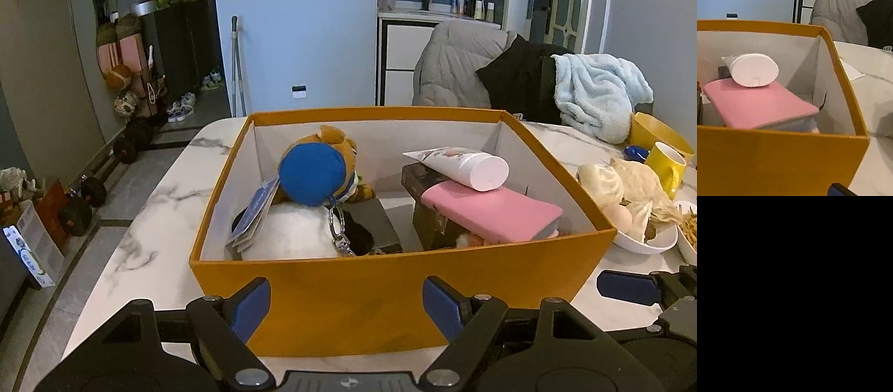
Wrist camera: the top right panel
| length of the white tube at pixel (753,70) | 4.4 centimeters. |
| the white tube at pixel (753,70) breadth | 3.0 centimeters. |
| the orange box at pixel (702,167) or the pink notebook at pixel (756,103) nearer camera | The orange box. |
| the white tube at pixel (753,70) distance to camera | 22.5 centimeters. |
